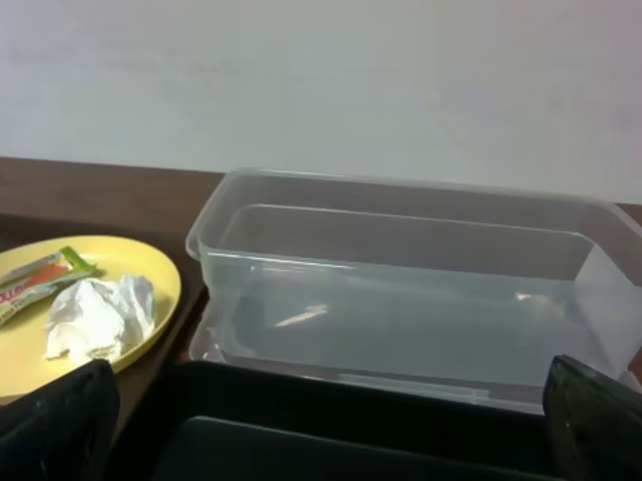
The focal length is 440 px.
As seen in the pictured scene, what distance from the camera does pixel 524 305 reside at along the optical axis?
27.2 centimetres

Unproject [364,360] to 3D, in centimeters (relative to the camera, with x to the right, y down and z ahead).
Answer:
(3.1, 8.6, 31.3)

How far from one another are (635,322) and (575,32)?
0.40 meters

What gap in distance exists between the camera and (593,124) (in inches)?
22.20

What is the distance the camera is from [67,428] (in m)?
0.08

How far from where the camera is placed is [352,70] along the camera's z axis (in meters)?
0.55

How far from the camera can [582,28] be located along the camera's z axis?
50.5 centimetres

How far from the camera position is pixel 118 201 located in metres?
0.53

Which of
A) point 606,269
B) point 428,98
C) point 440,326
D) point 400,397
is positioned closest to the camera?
point 400,397

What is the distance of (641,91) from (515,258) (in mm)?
342

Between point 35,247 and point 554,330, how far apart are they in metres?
0.43

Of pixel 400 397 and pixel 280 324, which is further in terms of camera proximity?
pixel 280 324

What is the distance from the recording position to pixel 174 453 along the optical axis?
0.832ft

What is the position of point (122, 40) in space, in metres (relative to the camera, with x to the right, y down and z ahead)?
(-0.249, -0.250, 0.539)

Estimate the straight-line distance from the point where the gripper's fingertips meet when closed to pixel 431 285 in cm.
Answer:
18.5

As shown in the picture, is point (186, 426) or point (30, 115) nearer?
point (186, 426)

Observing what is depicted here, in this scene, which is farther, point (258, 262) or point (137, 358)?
point (137, 358)

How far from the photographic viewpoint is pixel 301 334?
30.6 centimetres

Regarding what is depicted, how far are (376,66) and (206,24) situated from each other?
214 millimetres

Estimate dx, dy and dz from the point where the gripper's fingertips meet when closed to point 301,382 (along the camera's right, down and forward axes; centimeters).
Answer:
(-1.2, 5.2, 16.8)

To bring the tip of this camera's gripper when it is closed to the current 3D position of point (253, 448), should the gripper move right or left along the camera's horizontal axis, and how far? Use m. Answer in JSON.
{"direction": "left", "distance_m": 0.041}

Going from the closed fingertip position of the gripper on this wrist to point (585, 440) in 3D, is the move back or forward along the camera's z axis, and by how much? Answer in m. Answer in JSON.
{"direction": "back", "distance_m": 0.019}

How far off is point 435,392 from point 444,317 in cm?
5.6

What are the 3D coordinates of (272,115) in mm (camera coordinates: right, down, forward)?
(-65, -167, 579)

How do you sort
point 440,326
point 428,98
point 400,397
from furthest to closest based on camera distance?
point 428,98, point 440,326, point 400,397

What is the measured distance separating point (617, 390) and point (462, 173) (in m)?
0.57

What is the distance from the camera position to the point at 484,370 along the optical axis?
30.5 cm
